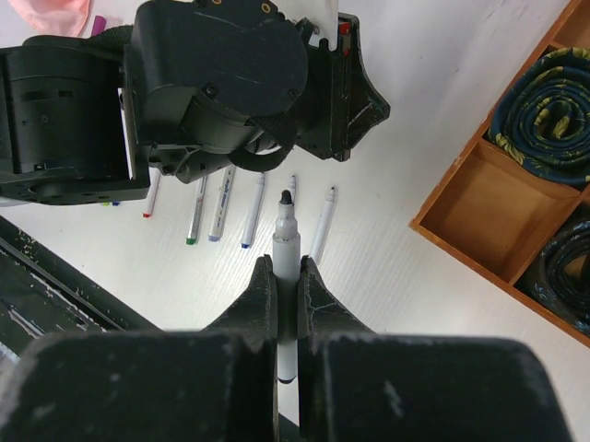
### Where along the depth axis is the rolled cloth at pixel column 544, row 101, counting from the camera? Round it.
about 11 in

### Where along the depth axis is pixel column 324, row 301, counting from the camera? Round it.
about 4 in

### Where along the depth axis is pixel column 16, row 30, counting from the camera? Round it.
about 20 in

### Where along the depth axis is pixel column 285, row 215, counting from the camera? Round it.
about 4 in

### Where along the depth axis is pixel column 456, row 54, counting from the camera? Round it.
about 13 in

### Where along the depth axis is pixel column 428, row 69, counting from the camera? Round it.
about 13 in

